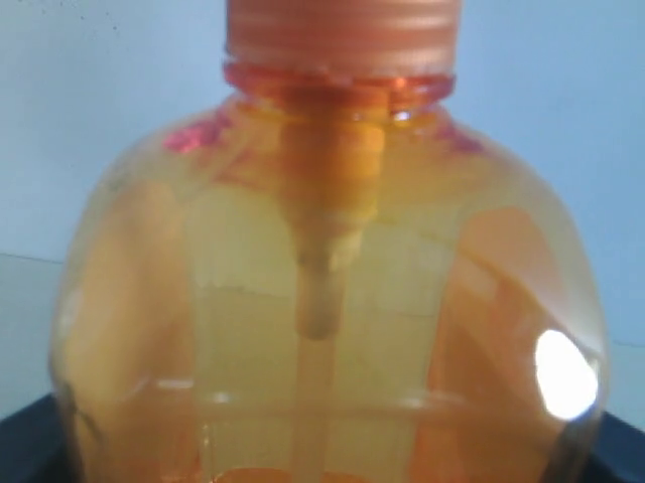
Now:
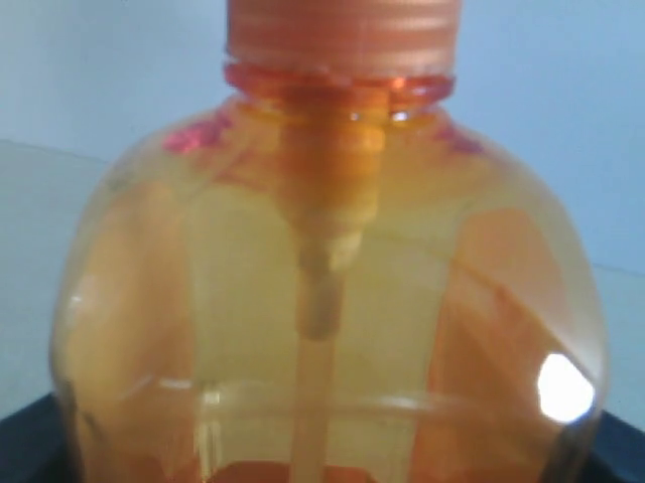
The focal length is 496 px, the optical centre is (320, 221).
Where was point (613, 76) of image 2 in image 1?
[562, 166]
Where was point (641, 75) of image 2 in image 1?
[588, 163]
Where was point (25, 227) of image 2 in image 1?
[23, 347]
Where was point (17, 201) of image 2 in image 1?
[13, 318]
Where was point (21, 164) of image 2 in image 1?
[15, 276]
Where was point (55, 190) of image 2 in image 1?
[50, 301]
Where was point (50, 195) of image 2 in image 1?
[45, 308]
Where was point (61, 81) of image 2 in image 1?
[53, 196]
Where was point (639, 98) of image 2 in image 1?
[589, 182]
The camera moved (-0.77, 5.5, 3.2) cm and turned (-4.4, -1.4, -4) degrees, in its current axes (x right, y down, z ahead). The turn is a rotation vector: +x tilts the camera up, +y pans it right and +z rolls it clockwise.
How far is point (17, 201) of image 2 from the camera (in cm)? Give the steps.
Match in image 1: (13, 318)
Lens distortion: small
With the camera's turn undone = (13, 318) rotated by (4.4, 1.4, 4) degrees = (28, 257)
Shift in y = 257 - 201 = 56 px
Pixels from centre = 257 - 221 = 36 px
Depth = (focal length × move down - pixels from centre × move ahead) / shift = (496 × 5.5 - 36 × 3.2) / 56 = (2728 - 115.2) / 56 = 2612.8 / 56 = 46.7 cm
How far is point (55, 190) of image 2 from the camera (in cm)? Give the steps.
Match in image 1: (50, 301)
Lens distortion: small
With the camera's turn undone = (50, 301) rotated by (4.4, 1.4, 4) degrees = (64, 243)
Shift in y = 243 - 190 = 53 px
Pixels from centre = 243 - 221 = 22 px
Depth = (focal length × move down - pixels from centre × move ahead) / shift = (496 × 5.5 - 22 × 3.2) / 53 = (2728 - 70.4) / 53 = 2657.6 / 53 = 50.1 cm
